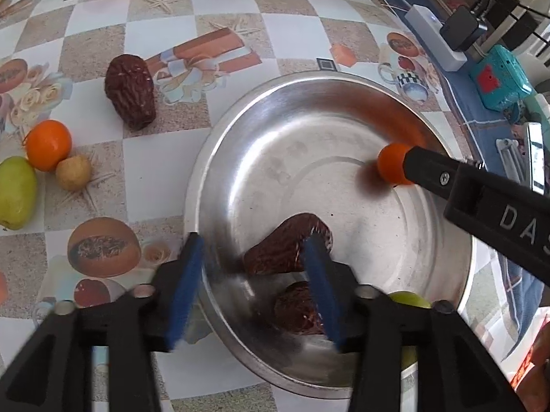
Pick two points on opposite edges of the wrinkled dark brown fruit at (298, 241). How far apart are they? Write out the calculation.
Actual size ≈ 5.2 cm
Edge pixels: (254, 274), (324, 223)
Size in pixels = sqrt((324 - 254)^2 + (274 - 223)^2) = 87 px
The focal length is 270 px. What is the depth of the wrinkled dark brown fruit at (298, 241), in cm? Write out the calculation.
Depth = focal length * actual size / size in pixels = 270 * 5.2 / 87 = 16.1 cm
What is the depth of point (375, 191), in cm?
21.1
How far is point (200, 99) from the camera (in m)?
0.211
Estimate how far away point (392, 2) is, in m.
0.358
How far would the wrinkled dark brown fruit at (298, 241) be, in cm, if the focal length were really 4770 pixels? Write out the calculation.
Depth = focal length * actual size / size in pixels = 4770 * 5.2 / 87 = 285.1 cm
